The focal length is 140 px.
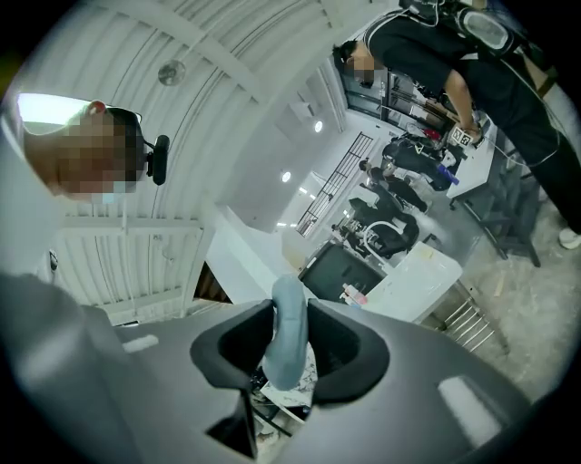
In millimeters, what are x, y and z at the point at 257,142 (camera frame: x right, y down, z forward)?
(-402, -1081, 1488)

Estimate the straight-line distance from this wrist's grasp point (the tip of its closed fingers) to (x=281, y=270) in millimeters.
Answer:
1193

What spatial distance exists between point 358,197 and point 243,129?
5.033 ft

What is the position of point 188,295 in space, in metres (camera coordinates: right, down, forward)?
(-2.031, 1.308, 2.211)

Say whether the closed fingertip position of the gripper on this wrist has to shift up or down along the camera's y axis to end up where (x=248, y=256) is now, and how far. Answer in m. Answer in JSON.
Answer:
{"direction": "down", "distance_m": 0.191}

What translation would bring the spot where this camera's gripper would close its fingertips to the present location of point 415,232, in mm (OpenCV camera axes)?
(1300, -34, 1018)

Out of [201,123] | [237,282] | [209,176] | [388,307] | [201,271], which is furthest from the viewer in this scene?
[201,271]

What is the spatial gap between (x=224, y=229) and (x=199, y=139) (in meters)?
1.066

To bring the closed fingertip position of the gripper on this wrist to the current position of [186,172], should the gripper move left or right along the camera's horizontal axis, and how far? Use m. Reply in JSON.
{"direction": "left", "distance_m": 1.198}

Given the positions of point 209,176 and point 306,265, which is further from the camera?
point 209,176

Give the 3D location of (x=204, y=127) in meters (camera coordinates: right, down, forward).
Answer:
(-0.923, -1.120, 1.128)

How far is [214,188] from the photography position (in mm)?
1575

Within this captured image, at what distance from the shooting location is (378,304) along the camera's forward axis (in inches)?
26.96

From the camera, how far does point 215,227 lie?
4.975 ft

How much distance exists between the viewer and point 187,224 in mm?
1614

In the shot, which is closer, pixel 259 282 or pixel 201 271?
pixel 259 282

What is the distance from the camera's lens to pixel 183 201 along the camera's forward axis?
1481 mm

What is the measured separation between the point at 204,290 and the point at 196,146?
2.796m

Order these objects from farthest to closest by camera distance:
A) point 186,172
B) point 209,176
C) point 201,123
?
point 209,176
point 186,172
point 201,123

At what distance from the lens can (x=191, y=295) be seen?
89.39 inches

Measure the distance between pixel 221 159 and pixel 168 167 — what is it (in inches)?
25.53

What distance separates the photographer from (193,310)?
2.628 meters

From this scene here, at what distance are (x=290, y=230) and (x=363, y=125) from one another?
6.357 meters

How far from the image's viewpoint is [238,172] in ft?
5.169

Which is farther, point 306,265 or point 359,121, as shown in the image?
point 359,121

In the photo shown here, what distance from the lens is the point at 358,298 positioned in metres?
0.828

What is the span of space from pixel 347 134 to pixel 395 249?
681.6cm
